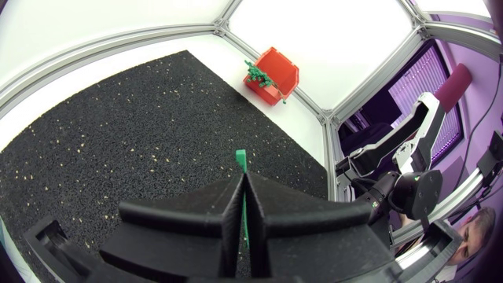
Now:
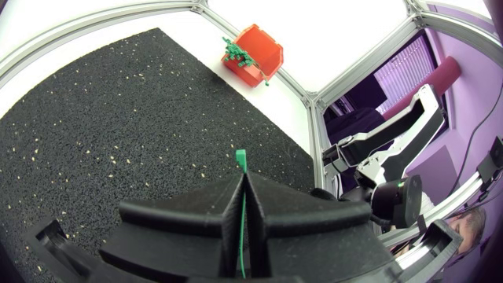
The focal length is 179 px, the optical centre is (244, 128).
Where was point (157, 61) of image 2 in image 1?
[189, 80]
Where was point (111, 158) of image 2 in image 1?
[153, 156]
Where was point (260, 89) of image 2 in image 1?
[279, 107]
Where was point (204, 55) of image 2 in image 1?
[229, 77]
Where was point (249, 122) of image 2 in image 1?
[269, 135]
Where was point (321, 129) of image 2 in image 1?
[335, 144]
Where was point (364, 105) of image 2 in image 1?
[379, 121]
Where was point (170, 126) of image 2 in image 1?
[202, 135]
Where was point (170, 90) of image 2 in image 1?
[201, 106]
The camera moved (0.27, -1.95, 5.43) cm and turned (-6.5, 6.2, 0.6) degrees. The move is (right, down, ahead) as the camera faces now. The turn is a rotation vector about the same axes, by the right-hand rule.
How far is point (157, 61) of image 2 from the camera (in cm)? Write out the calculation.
In image 1: (189, 80)
Lens distortion: too large to triangulate
Depth by eye ≈ 31.7 cm
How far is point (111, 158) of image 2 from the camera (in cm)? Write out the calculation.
In image 1: (153, 156)
Lens distortion: too large to triangulate
Depth by eye ≈ 17.5 cm
